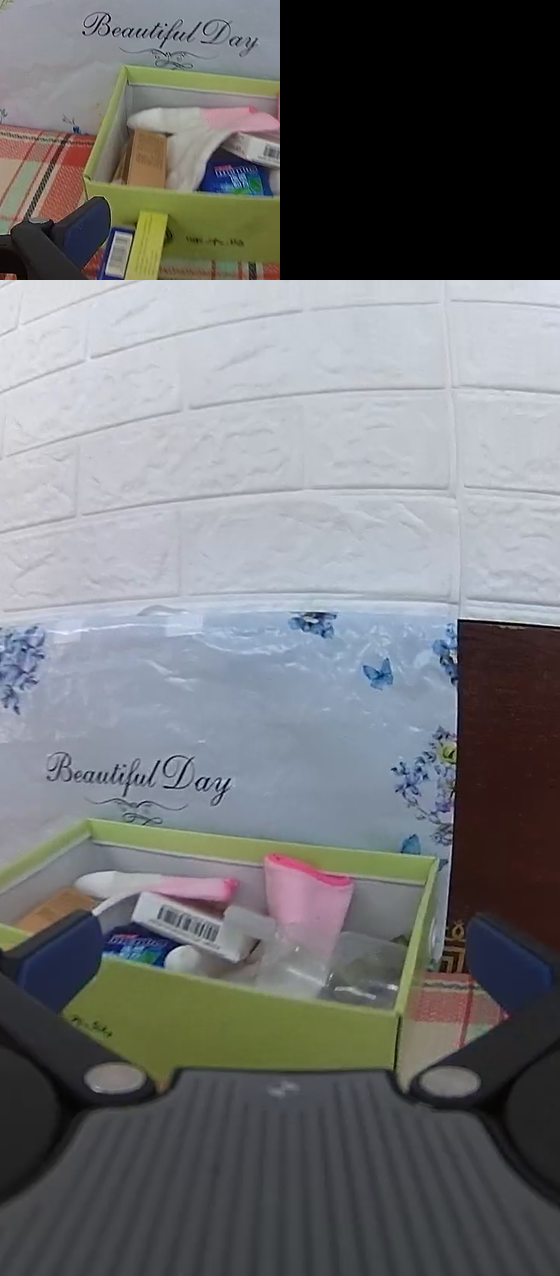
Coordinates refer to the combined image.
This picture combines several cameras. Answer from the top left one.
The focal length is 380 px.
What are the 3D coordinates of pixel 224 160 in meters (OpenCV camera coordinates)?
(0.070, 0.018, 0.310)

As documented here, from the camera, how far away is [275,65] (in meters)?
0.36

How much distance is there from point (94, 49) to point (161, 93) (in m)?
0.08

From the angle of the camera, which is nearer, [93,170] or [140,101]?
[93,170]

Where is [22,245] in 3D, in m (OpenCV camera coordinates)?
(-0.031, 0.027, 0.091)

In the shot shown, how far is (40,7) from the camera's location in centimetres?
35.6

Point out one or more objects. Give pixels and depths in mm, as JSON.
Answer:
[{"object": "blue packet", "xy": [237, 179], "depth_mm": 297}, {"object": "barcoded carton", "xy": [275, 154], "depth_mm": 292}, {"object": "tan carton", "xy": [149, 157], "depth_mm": 320}, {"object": "yellow carton", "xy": [144, 258], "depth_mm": 239}]

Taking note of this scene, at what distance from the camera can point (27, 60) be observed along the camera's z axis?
1.307ft

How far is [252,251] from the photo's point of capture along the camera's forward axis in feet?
0.96

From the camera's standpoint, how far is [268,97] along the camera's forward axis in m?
0.37

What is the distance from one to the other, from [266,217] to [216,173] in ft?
0.20

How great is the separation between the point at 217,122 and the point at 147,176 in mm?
90

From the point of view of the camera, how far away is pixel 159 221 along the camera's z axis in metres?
0.26

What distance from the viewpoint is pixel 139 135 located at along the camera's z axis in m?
0.34

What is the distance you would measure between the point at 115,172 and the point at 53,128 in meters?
0.15

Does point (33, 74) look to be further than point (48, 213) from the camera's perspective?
Yes

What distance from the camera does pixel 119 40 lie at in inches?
14.57

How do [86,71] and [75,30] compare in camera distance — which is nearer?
[75,30]
